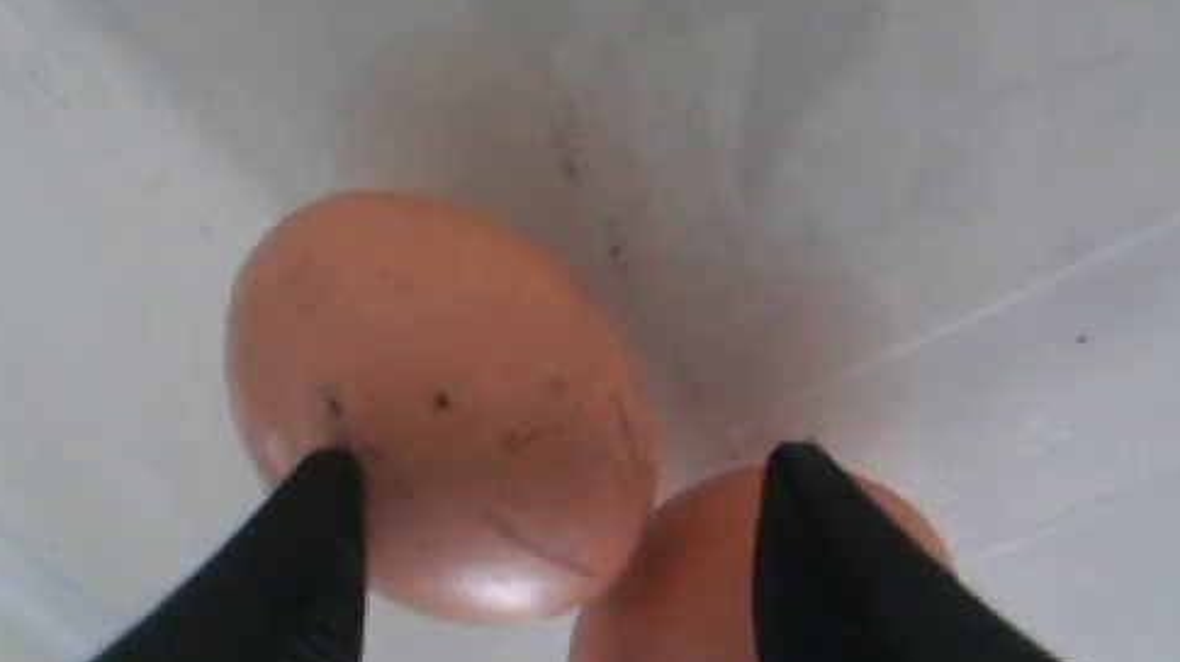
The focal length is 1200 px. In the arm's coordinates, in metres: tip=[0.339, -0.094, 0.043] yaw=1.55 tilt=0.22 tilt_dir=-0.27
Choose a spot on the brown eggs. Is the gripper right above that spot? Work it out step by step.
Brown eggs: at (436, 400)
Spot straight below the gripper: (560, 533)
Offset right in the picture ~ -0.012 m
Offset up in the picture ~ 0.014 m
Picture right, in the arm's axes = (cos(yaw), sin(yaw)) = (cos(1.55), sin(1.55)) = (0.021, 1.000)
Picture up, in the arm's axes = (-sin(yaw), cos(yaw)) = (-1.000, 0.021)
Move = offset right * picture right + offset up * picture up = -0.012 * (0.021, 1.000) + 0.014 * (-1.000, 0.021) = (-0.014, -0.012) m
Target = tip + move = (0.339, -0.094) + (-0.014, -0.012) = (0.325, -0.106) m
Length of the move = sqrt((-0.014)**2 + (-0.012)**2) = 0.018 m
Lined up (within 0.02 m)? 0.018 < 0.02, so yes
